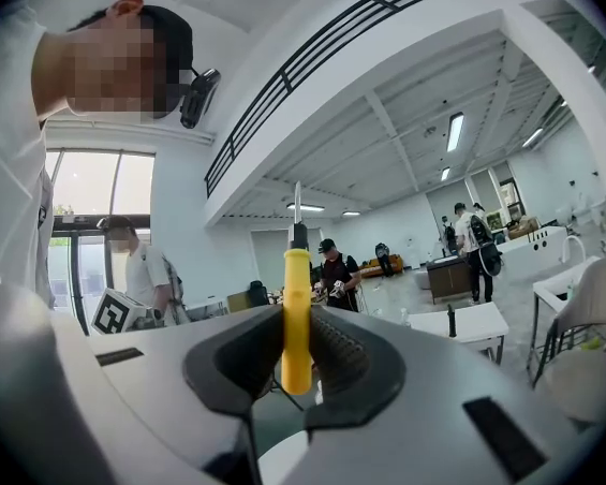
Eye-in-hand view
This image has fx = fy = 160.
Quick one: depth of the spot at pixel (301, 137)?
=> Around 1.5 m
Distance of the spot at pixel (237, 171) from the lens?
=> Around 2.1 m
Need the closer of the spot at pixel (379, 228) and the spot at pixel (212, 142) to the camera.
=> The spot at pixel (212, 142)
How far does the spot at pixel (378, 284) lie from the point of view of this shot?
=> Around 5.0 m
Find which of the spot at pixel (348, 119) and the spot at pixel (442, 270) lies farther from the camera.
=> The spot at pixel (442, 270)
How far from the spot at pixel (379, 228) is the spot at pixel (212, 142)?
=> Around 5.7 m
